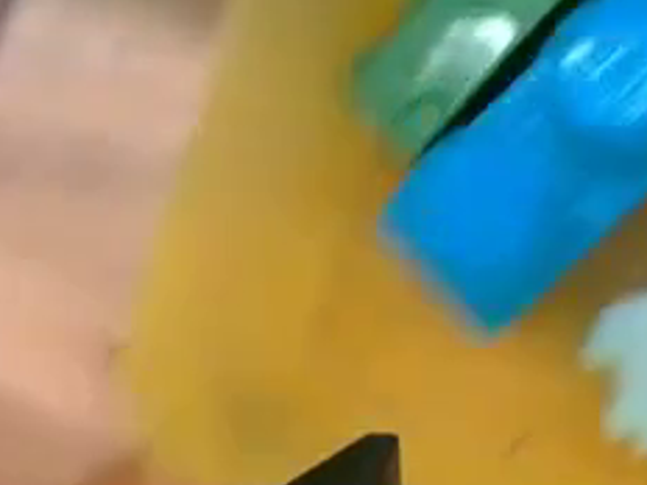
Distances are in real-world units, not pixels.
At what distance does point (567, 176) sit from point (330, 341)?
8.4 centimetres

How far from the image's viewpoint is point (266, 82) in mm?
161

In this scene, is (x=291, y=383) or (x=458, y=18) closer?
(x=458, y=18)

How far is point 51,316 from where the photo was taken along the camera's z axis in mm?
234

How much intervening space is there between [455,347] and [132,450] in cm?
8.2

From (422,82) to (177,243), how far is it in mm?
54

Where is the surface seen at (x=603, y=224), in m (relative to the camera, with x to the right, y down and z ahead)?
(0.047, -0.003, 0.150)

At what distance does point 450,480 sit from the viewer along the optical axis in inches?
7.97

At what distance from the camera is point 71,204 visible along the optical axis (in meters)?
0.233

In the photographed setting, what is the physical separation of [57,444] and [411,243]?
0.123 m

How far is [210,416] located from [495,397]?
2.75 inches

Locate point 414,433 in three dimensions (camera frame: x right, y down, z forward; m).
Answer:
(0.021, 0.044, 0.206)

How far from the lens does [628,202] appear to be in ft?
0.492

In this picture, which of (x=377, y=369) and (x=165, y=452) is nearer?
(x=165, y=452)

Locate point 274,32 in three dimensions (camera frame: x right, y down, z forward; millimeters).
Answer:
(-7, -34, 156)

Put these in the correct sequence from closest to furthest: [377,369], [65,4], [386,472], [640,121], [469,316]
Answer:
[386,472] → [640,121] → [469,316] → [377,369] → [65,4]

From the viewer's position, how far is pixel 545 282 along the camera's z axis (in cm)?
15.0

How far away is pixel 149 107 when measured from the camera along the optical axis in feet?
0.746

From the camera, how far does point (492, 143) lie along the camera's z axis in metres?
0.146

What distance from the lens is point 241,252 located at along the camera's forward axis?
17.2cm

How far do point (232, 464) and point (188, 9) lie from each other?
0.114 m

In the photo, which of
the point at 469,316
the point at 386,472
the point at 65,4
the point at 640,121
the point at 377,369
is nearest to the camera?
the point at 386,472

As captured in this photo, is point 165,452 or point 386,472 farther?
point 165,452
